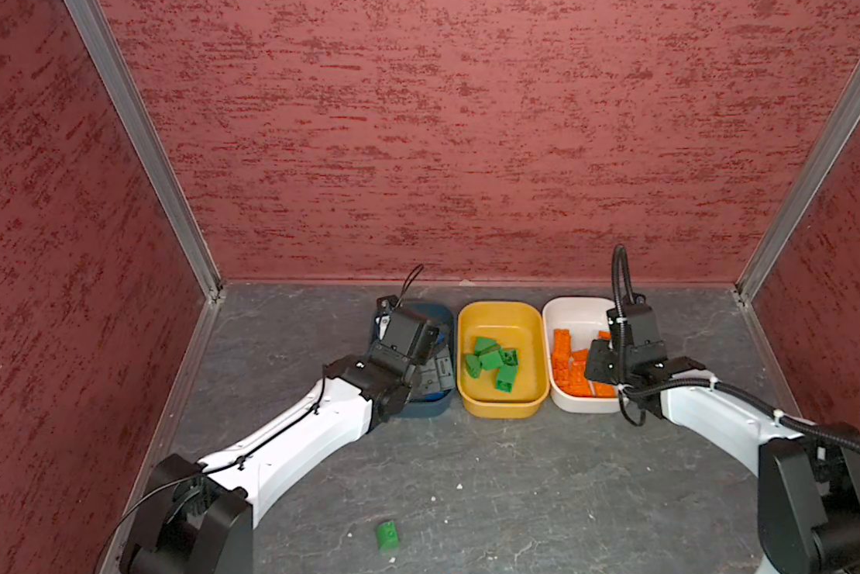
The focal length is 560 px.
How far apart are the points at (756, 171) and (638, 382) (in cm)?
60.1
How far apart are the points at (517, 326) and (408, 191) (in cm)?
34.0
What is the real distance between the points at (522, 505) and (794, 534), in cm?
48.5
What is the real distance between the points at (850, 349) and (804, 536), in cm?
61.7
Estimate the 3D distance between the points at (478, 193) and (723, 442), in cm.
66.8
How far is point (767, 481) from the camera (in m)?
0.509
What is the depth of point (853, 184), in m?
0.953
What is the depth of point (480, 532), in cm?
89.8
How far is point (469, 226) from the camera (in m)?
1.142
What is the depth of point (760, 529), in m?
0.535
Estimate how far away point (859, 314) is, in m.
0.933
